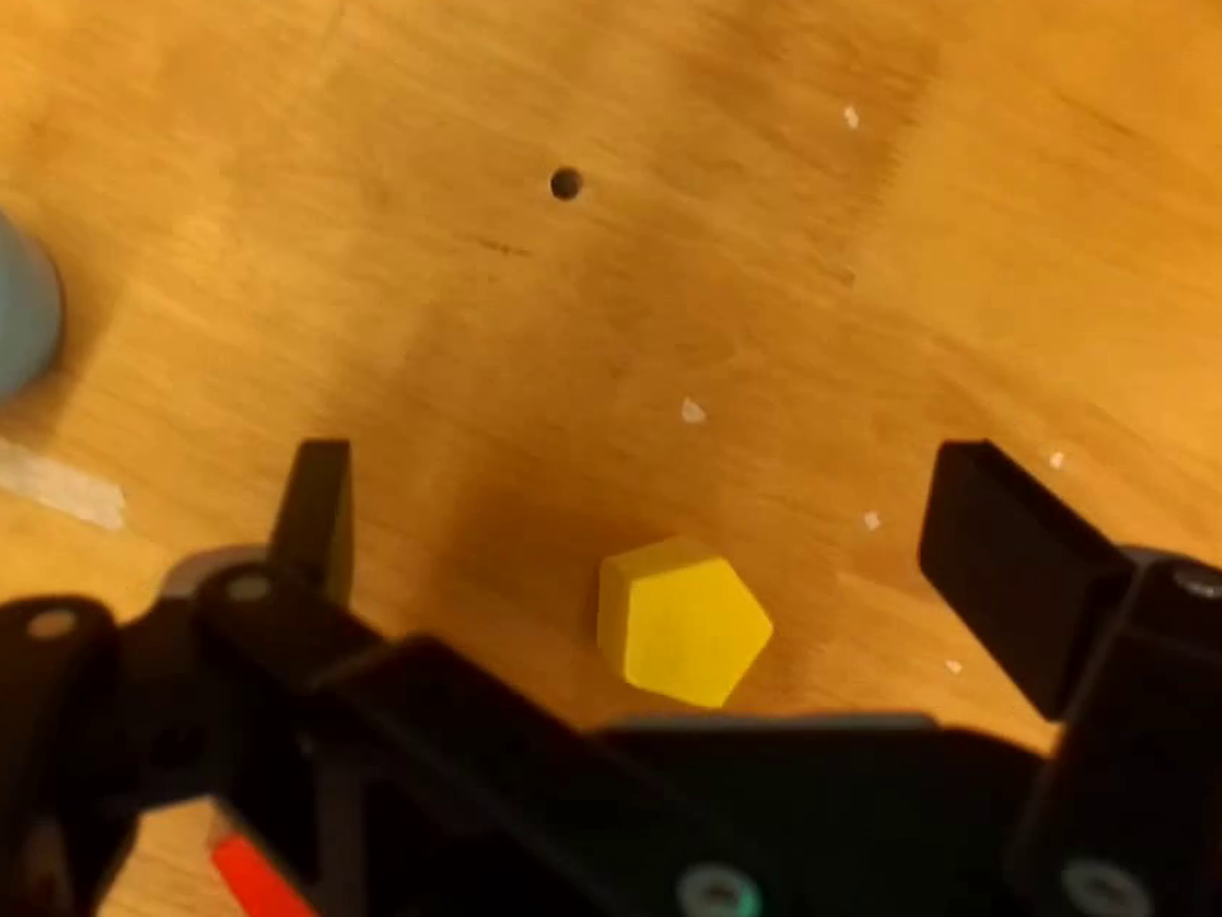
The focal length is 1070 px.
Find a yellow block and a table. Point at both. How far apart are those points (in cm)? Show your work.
Yellow block: pixel (696, 634), depth ≈ 27.8 cm
Table: pixel (396, 231), depth ≈ 32.0 cm
Difference across the image ≈ 13.7 cm
Depth difference = 32.0 - 27.8 = 4.2 cm
Distance = sqrt(difference across the image^2 + depth difference^2) = sqrt(13.7^2 + 4.2^2) = 14.3 cm
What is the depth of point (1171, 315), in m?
0.326
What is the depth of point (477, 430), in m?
0.319
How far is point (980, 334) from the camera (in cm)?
32.4
